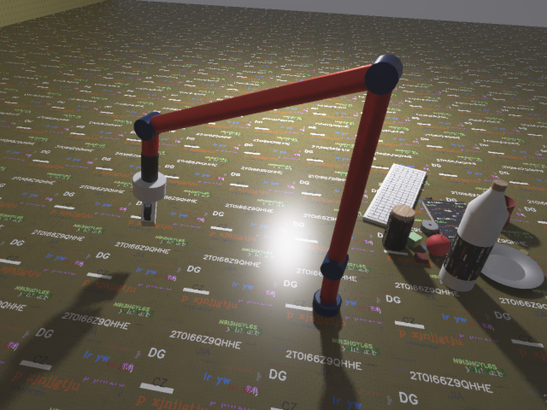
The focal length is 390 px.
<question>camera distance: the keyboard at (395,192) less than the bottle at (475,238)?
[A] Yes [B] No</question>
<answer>B</answer>
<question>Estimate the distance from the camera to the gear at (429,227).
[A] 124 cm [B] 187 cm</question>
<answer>A</answer>
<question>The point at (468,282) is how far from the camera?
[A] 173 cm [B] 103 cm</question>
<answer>B</answer>
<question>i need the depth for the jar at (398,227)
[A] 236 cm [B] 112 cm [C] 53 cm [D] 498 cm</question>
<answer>B</answer>
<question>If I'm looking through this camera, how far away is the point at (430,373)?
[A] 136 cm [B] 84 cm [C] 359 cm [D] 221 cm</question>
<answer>B</answer>
